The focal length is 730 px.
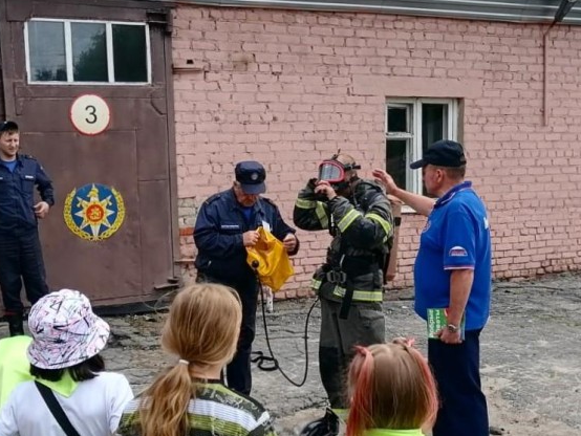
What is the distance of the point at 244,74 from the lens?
7.46 metres

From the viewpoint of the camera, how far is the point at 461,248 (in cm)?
357

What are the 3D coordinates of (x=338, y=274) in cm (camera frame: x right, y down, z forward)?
(26, 31, 412)

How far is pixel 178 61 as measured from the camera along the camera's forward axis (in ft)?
23.5

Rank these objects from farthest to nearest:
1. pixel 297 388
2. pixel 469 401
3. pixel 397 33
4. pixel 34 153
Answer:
1. pixel 397 33
2. pixel 34 153
3. pixel 297 388
4. pixel 469 401

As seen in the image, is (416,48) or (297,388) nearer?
(297,388)

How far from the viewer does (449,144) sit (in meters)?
3.78

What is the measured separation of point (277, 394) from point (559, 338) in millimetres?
3083

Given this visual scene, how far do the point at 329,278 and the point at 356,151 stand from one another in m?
4.15

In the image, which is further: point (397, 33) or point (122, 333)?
point (397, 33)

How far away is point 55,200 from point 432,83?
4.52 metres

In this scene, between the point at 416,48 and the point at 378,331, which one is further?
the point at 416,48

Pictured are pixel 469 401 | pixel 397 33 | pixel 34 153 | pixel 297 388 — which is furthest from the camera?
pixel 397 33

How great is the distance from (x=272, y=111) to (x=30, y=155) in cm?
251

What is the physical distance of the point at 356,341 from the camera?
13.6 ft

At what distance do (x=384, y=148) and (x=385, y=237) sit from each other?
177 inches

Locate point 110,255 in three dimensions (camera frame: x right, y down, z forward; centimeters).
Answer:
(-176, 36, 707)

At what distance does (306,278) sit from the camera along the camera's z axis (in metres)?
8.00

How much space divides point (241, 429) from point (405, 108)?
7.16 metres

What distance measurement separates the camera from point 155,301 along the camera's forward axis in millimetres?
7352

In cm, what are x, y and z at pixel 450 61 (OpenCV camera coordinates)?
(188, -186, 861)

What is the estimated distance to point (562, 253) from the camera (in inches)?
379

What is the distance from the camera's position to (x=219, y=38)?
7.33m
